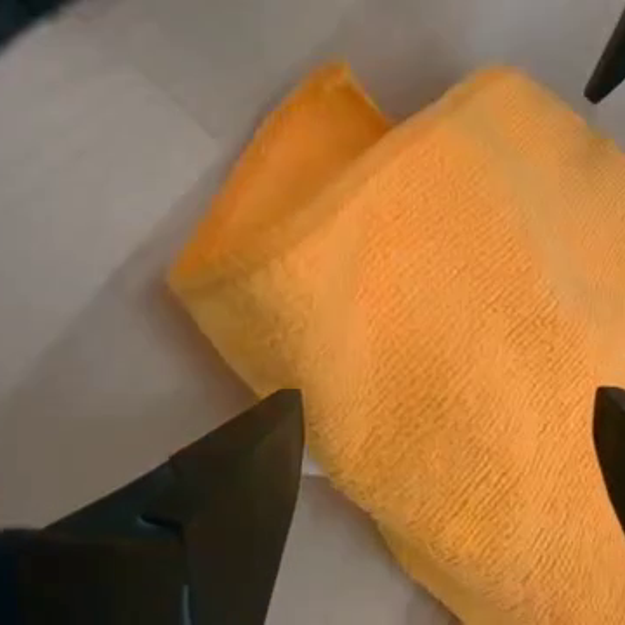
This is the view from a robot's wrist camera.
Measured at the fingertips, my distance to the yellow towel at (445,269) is 1.6 inches.
